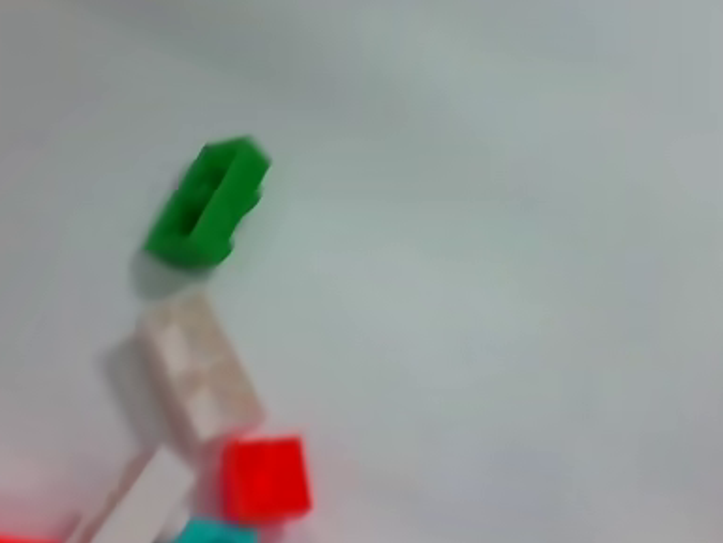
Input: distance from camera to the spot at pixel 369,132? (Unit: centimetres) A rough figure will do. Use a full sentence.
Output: The spot at pixel 369,132 sits 29 cm from the camera.
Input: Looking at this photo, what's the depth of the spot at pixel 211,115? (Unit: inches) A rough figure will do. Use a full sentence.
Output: In this image, the depth of the spot at pixel 211,115 is roughly 11 in.
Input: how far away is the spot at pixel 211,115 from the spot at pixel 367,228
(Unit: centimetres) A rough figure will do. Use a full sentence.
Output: The actual distance between the spot at pixel 367,228 and the spot at pixel 211,115 is close to 5 cm.
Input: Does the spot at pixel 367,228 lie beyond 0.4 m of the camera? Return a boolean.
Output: False
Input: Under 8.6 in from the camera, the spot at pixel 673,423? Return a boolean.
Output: False
